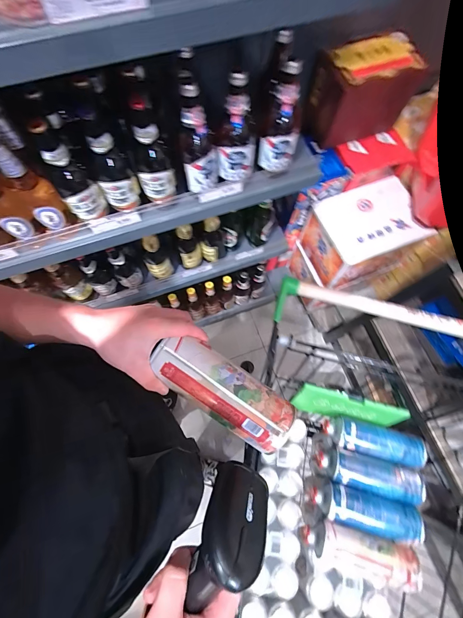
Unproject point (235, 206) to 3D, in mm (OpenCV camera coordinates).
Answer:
(10, -242, 682)

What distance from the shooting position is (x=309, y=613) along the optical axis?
0.66 m

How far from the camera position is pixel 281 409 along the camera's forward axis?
1.296 feet

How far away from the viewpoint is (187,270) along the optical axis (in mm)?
970

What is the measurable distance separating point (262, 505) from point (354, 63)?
1083 mm

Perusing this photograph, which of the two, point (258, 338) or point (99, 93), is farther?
point (258, 338)

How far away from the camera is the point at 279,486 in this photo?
2.478 ft

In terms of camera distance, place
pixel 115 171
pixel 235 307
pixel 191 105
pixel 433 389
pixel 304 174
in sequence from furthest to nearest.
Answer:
pixel 235 307
pixel 433 389
pixel 304 174
pixel 115 171
pixel 191 105

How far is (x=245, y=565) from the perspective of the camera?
24.6cm

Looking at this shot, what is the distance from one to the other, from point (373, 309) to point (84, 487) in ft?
1.68

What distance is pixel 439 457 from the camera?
71.9 cm

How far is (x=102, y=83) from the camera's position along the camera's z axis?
0.53m

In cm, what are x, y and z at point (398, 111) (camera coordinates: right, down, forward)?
(53.1, -62.8, 92.0)

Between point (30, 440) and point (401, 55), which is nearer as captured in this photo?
point (30, 440)

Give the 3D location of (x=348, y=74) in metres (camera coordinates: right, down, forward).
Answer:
(0.316, -0.635, 0.784)

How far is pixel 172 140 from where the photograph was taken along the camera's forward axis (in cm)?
57.5

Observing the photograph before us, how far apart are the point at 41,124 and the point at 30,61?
5.19 inches

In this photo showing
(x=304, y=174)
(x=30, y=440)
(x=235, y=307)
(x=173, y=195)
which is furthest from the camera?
(x=235, y=307)

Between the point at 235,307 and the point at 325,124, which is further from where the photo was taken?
the point at 235,307

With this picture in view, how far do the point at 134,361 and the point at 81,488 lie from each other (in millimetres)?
151

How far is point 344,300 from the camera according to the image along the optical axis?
1.784 feet

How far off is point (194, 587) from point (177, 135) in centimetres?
68.0

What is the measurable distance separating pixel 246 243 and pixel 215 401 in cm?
73.4
